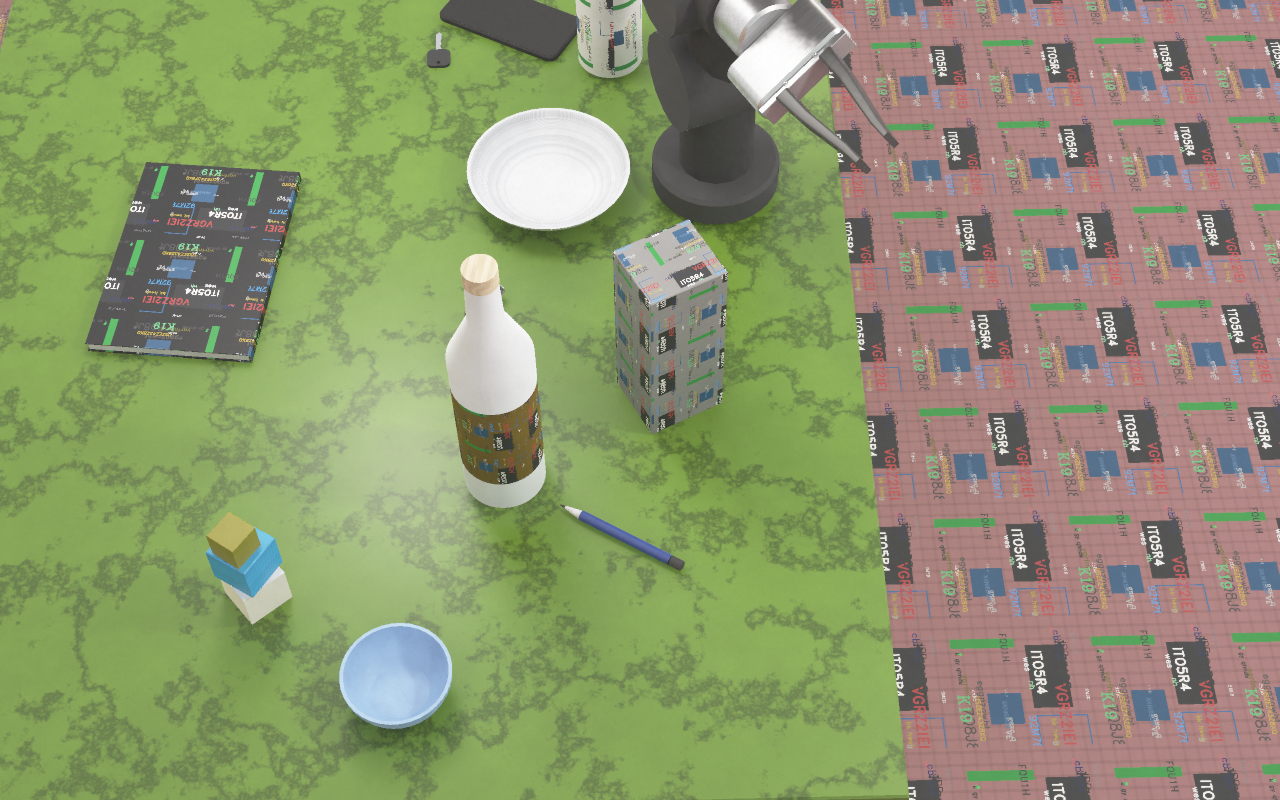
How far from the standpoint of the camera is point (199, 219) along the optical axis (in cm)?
189.0

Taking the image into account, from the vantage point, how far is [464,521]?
5.553ft

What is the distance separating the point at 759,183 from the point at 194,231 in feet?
1.895

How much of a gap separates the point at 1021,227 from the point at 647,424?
1.392 metres

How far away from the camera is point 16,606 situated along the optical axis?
1.646m

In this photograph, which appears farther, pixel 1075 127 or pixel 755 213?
pixel 1075 127

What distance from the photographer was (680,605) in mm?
1640

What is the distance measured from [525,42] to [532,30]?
0.020m

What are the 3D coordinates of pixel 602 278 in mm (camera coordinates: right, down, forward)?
(-38, -122, 1856)

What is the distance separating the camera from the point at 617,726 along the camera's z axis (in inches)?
61.93

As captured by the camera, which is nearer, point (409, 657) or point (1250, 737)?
point (409, 657)

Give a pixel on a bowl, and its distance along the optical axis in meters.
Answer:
(396, 675), 1.598 meters

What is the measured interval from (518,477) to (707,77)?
1.381ft

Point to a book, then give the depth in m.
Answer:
(195,263), 1.857 m

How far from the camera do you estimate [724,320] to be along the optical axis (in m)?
1.660

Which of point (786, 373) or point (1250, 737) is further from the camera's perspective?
point (1250, 737)

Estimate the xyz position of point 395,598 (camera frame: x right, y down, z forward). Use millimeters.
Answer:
(-218, 177, 1647)

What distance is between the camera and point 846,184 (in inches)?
118.85

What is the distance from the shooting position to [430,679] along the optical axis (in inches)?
62.76
